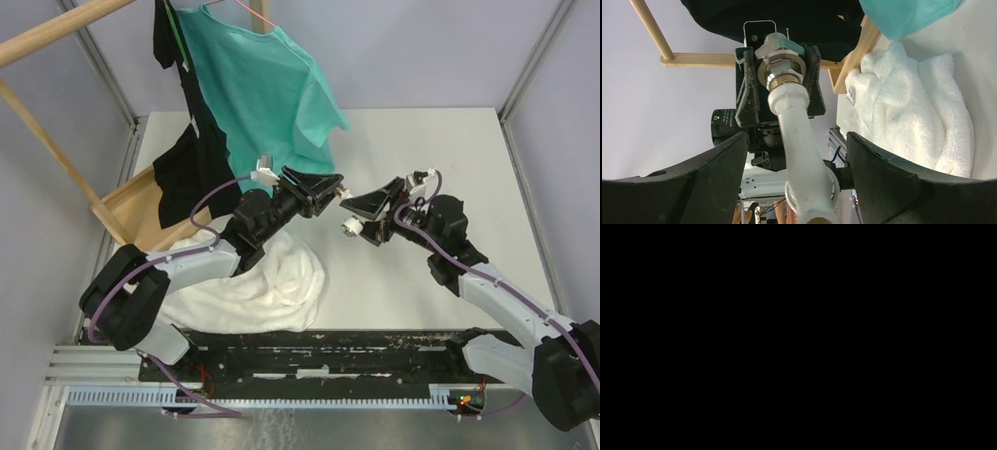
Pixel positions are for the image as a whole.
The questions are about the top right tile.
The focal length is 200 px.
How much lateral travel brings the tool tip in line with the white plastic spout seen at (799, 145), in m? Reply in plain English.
Roughly 0.002m to the right.
